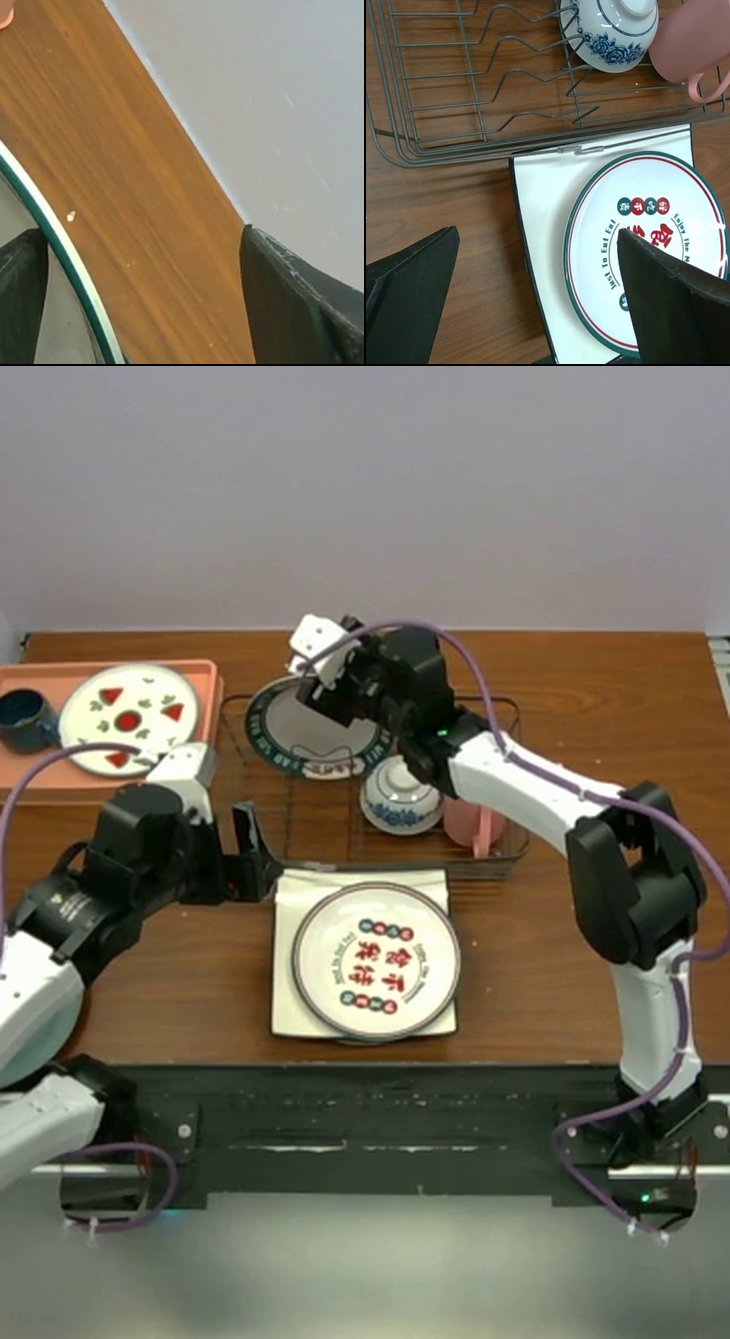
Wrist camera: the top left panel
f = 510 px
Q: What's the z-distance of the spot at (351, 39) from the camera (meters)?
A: Approximately 0.36 meters.
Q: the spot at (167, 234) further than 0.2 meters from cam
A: yes
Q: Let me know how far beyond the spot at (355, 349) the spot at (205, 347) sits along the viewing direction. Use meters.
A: 0.32 meters.
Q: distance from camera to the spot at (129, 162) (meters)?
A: Close to 0.41 meters.
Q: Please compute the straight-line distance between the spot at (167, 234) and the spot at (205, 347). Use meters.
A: approx 0.09 meters
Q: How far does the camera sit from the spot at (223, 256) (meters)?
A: It's 0.44 meters away.
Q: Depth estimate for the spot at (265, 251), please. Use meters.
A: Maybe 0.12 meters.
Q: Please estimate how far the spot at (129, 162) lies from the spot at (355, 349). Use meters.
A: About 0.35 meters apart.
